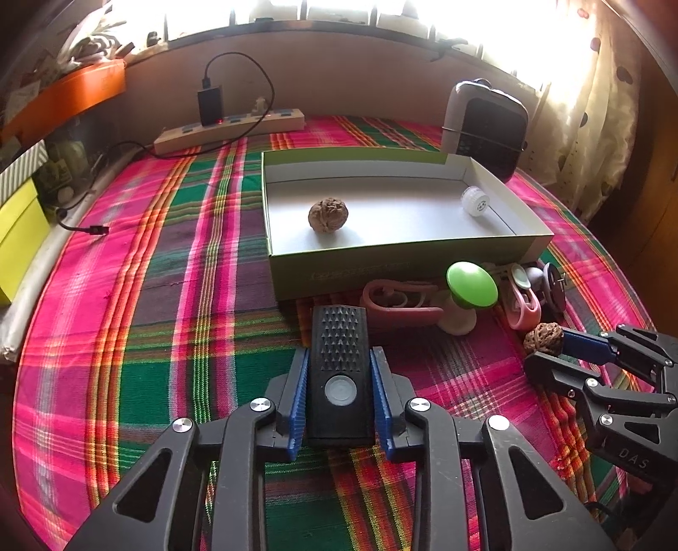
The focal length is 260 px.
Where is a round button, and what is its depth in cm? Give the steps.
Location: (340, 389)
Endpoints: (324, 390), (357, 390)
Span in the image = 357 - 324 = 33 px
Real span ~ 1.3 cm
Distance from the camera = focal length * real span / span in the image = 260 * 1.3 / 33 = 10.2 cm
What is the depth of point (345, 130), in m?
0.384
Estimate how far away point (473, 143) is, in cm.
25.9
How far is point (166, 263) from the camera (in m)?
0.163
